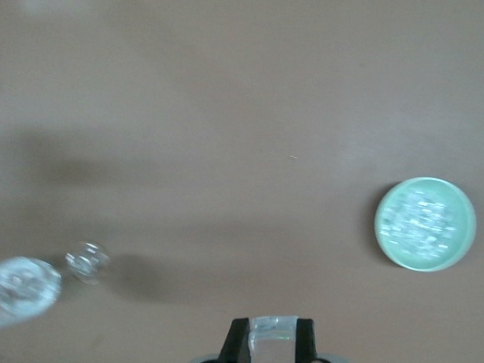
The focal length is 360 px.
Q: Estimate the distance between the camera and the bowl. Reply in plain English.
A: I'd say 53.7 centimetres.
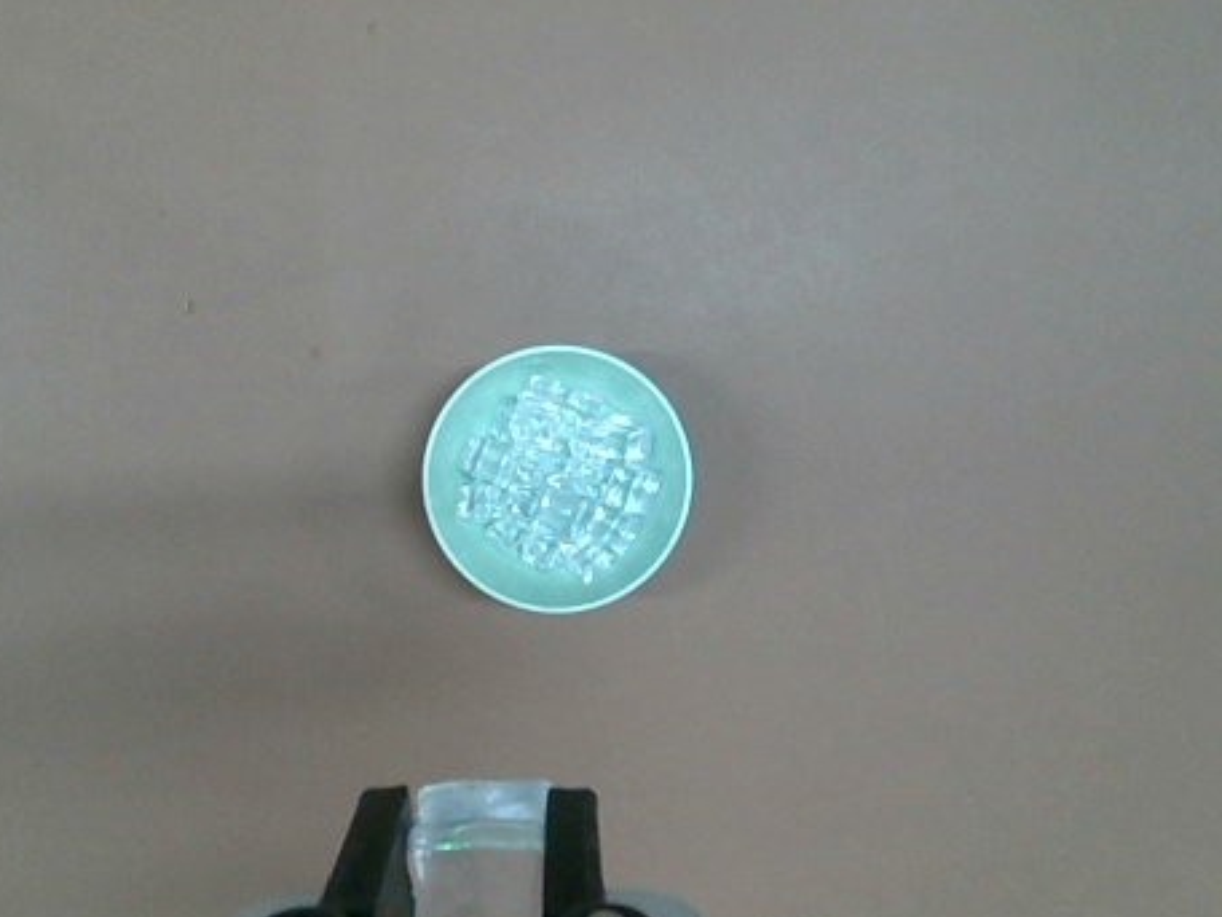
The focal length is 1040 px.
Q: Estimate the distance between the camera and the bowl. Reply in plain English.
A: I'd say 54.9 centimetres.
